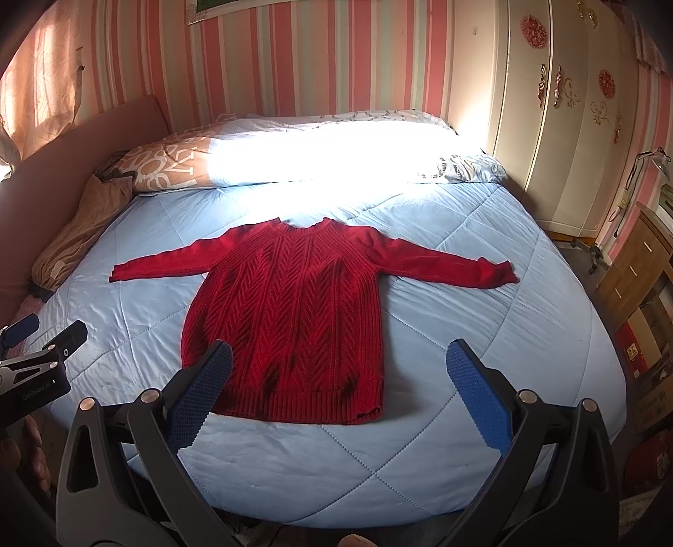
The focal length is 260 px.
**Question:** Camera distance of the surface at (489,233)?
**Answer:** 0.687 metres.

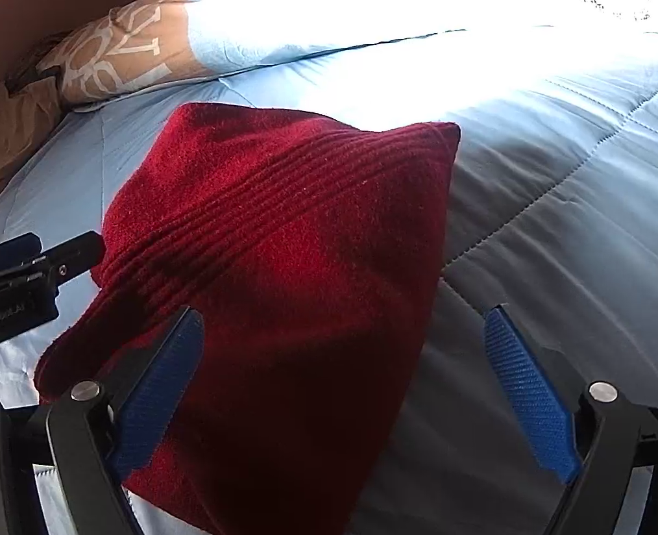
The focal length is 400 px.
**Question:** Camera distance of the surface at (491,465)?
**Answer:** 0.164 metres.

